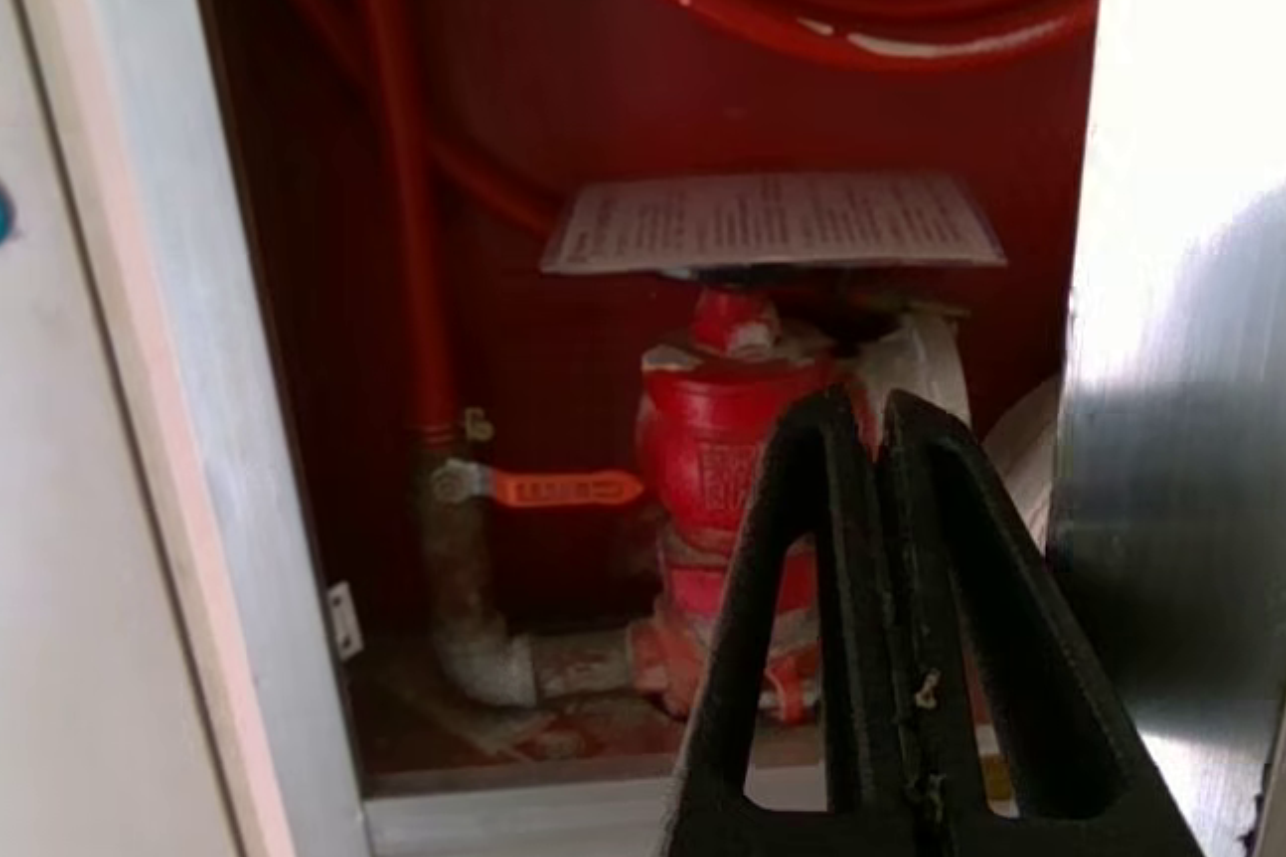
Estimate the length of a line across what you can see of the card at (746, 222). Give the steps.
Real size: about 19.4 cm
Edge pixels: (560, 226), (984, 217)
Size in pixels = sqrt((984 - 560)^2 + (226 - 217)^2) = 424 px
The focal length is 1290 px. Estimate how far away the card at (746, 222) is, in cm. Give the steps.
Depth = focal length * real size / size in pixels = 1290 * 19.4 / 424 = 59.0 cm
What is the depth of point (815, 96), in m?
0.665
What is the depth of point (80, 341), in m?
0.751
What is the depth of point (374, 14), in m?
0.563
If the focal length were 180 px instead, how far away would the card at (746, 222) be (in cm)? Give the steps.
Depth = focal length * real size / size in pixels = 180 * 19.4 / 424 = 8.2 cm
